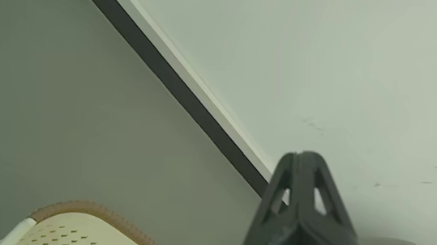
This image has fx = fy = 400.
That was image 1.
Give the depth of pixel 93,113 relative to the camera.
638 millimeters.
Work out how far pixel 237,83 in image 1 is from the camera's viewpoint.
704 millimeters.
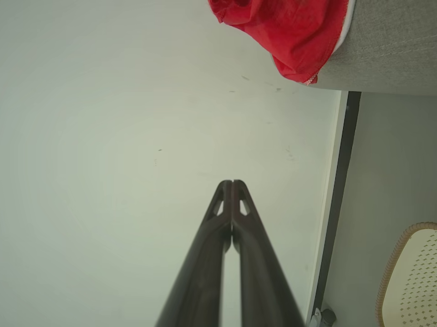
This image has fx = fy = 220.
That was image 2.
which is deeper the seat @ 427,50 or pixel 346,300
Pixel 346,300.
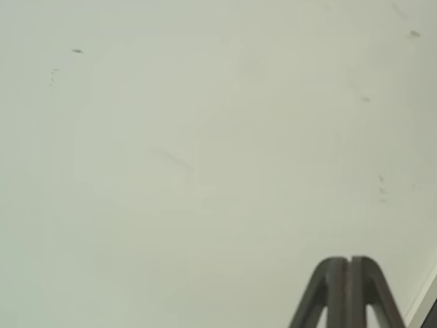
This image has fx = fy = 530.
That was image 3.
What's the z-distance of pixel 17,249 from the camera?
723 millimeters.
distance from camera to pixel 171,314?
748 millimeters.
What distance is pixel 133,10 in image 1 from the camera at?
676 millimeters.
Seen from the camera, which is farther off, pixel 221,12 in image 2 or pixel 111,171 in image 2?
Pixel 111,171 in image 2.
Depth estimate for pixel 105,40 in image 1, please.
701 millimeters.
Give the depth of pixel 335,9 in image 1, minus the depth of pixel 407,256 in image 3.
-110 millimeters.
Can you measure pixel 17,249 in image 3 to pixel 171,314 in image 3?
203 millimeters.
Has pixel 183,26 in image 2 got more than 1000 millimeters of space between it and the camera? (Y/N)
N.
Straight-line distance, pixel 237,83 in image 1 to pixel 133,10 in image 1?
202 millimeters.
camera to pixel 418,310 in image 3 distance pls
717 millimeters.
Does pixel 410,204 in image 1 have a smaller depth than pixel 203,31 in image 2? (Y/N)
N.
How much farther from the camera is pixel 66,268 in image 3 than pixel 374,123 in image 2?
163 millimeters.
